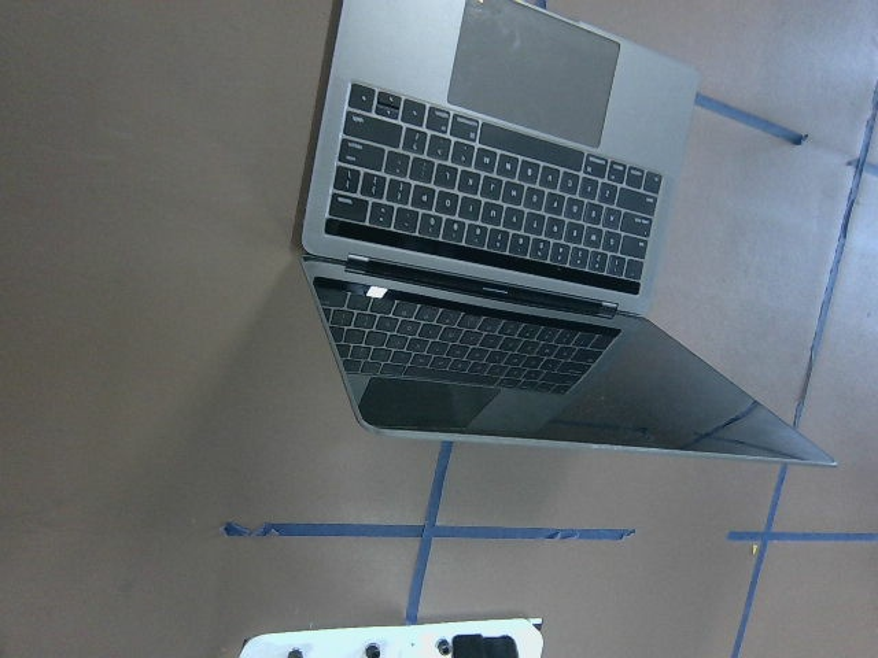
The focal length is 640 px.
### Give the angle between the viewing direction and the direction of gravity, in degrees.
about 25 deg

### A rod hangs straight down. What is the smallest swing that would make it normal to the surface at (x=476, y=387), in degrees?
about 75 deg

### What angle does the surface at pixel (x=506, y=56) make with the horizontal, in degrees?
about 1 deg

